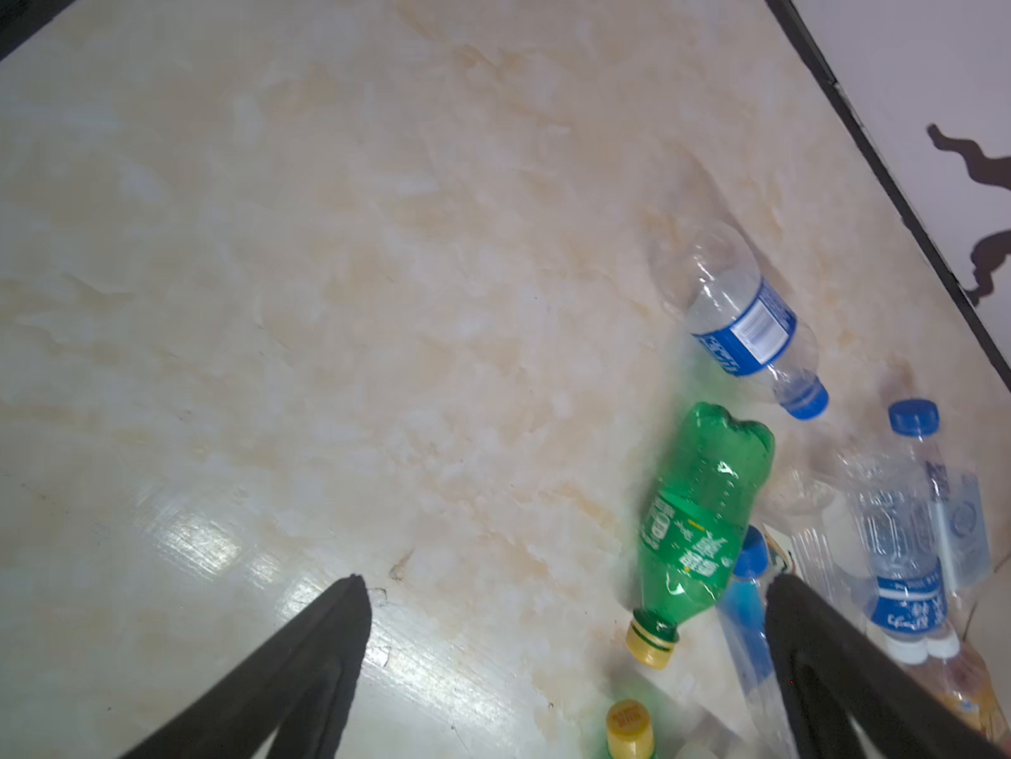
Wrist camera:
Query: If a vertical line swept across the image from left to right, which would it hit last: the blue label at pixel x=912, y=607 or the green bottle at pixel x=718, y=465?
Result: the blue label
Query: Would the blue label at pixel x=912, y=607 survive a crop that discards the right half of the image?
Result: no
Query: If this photo were turned upside down, which would then appear lower in it: the green bottle at pixel x=718, y=465 or the blue label at pixel x=912, y=607?
Result: the green bottle
